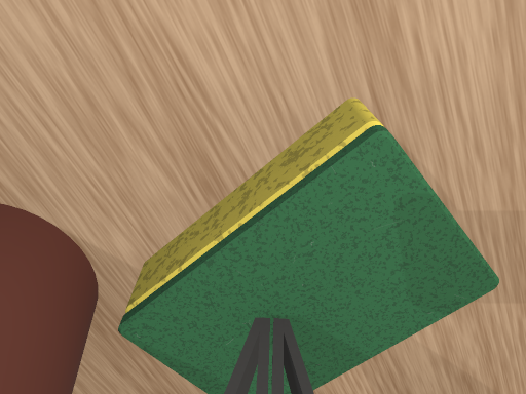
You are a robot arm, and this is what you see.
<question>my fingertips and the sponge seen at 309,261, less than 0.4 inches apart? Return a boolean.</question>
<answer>False</answer>
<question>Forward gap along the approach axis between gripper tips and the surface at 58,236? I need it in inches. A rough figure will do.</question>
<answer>Roughly 1 inch</answer>
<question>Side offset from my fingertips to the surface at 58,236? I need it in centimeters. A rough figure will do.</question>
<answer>7 centimeters to the left</answer>
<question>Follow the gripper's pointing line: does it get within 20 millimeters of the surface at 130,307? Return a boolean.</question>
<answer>False</answer>
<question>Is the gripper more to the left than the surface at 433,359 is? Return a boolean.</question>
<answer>True</answer>
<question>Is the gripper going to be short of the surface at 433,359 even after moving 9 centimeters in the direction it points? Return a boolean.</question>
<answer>False</answer>
